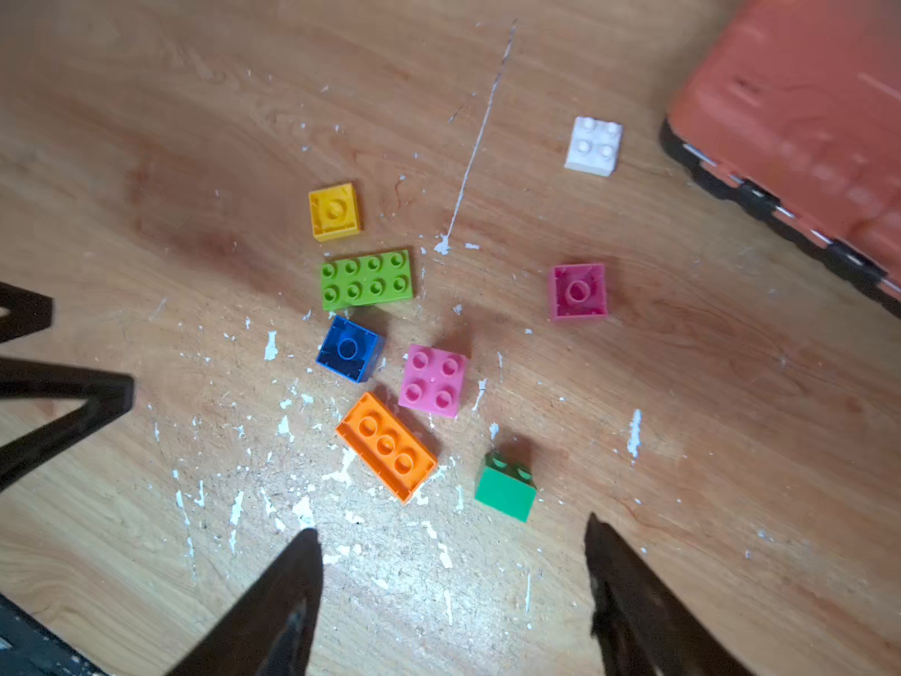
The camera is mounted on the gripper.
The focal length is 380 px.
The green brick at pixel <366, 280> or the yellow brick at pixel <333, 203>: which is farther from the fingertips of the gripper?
the yellow brick

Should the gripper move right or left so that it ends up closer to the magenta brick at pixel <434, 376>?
left

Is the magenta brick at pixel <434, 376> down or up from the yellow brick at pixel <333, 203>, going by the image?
down

